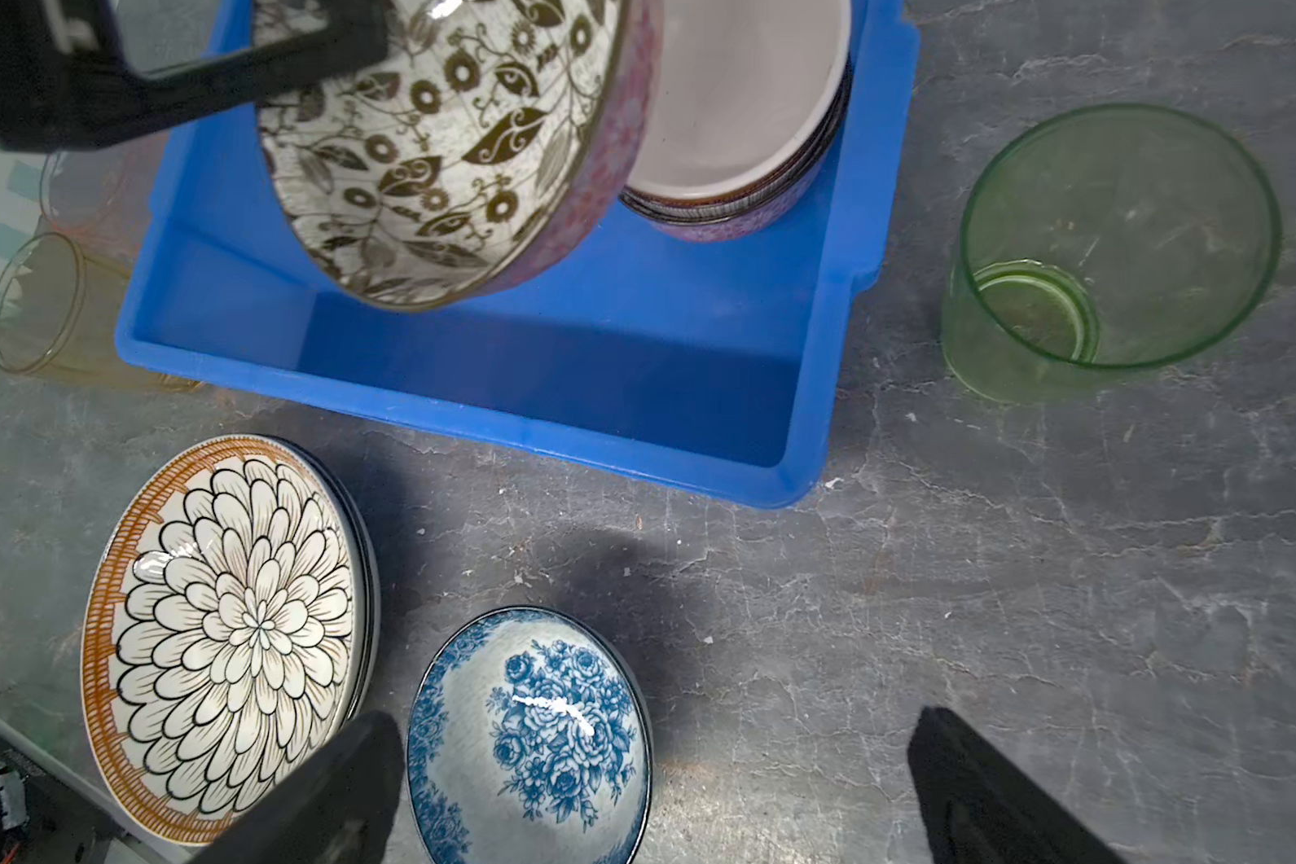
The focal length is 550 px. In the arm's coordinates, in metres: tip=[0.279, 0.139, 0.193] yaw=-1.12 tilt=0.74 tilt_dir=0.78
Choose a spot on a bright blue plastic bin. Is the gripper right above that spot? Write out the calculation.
Bright blue plastic bin: pixel (481, 427)
Spot straight below the gripper: (757, 633)
Gap right in the picture ~ -0.094 m
Gap up in the picture ~ 0.080 m
Picture right, in the arm's axes = (cos(yaw), sin(yaw)) = (cos(-1.12), sin(-1.12)) = (0.436, -0.900)
Picture up, in the arm's axes = (-sin(yaw), cos(yaw)) = (0.900, 0.436)
Move = gap right * picture right + gap up * picture up = -0.094 * (0.436, -0.900) + 0.080 * (0.900, 0.436) = (0.031, 0.119) m
Target = tip + move = (0.279, 0.139) + (0.031, 0.119) = (0.310, 0.258) m
Distance to move = sqrt(0.031**2 + 0.119**2) = 0.123 m
Lined up (within 0.02 m)? 0.123 >= 0.02, so no
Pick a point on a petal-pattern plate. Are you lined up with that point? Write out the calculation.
Petal-pattern plate: pixel (226, 631)
Spot straight below the gripper: (757, 633)
Gap right in the picture ~ -0.324 m
Gap up in the picture ~ -0.004 m
Picture right, in the arm's axes = (cos(yaw), sin(yaw)) = (cos(-1.12), sin(-1.12)) = (0.436, -0.900)
Picture up, in the arm's axes = (-sin(yaw), cos(yaw)) = (0.900, 0.436)
Move = gap right * picture right + gap up * picture up = -0.324 * (0.436, -0.900) + (-0.004) * (0.900, 0.436) = (-0.145, 0.290) m
Target = tip + move = (0.279, 0.139) + (-0.145, 0.290) = (0.134, 0.429) m
Distance to move = sqrt((-0.145)**2 + 0.290**2) = 0.324 m
Lined up (within 0.02 m)? 0.324 >= 0.02, so no
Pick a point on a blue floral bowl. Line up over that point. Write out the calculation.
Blue floral bowl: pixel (532, 757)
Spot straight below the gripper: (757, 633)
Gap right in the picture ~ -0.114 m
Gap up in the picture ~ -0.057 m
Picture right, in the arm's axes = (cos(yaw), sin(yaw)) = (cos(-1.12), sin(-1.12)) = (0.436, -0.900)
Picture up, in the arm's axes = (-sin(yaw), cos(yaw)) = (0.900, 0.436)
Move = gap right * picture right + gap up * picture up = -0.114 * (0.436, -0.900) + (-0.057) * (0.900, 0.436) = (-0.101, 0.078) m
Target = tip + move = (0.279, 0.139) + (-0.101, 0.078) = (0.178, 0.217) m
Distance to move = sqrt((-0.101)**2 + 0.078**2) = 0.128 m
Lined up already (within 0.02 m)? 0.128 >= 0.02, so no
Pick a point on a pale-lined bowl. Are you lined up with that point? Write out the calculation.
Pale-lined bowl: pixel (741, 81)
Spot straight below the gripper: (757, 633)
Gap right in the picture ~ 0.011 m (as if seen from straight overhead; perspective puts the point's pixel left of the landing spot)
Gap up in the picture ~ 0.224 m
Picture right, in the arm's axes = (cos(yaw), sin(yaw)) = (cos(-1.12), sin(-1.12)) = (0.436, -0.900)
Picture up, in the arm's axes = (-sin(yaw), cos(yaw)) = (0.900, 0.436)
Move = gap right * picture right + gap up * picture up = 0.011 * (0.436, -0.900) + 0.224 * (0.900, 0.436) = (0.206, 0.088) m
Target = tip + move = (0.279, 0.139) + (0.206, 0.088) = (0.485, 0.227) m
Distance to move = sqrt(0.206**2 + 0.088**2) = 0.224 m
Lined up (within 0.02 m)? 0.224 >= 0.02, so no
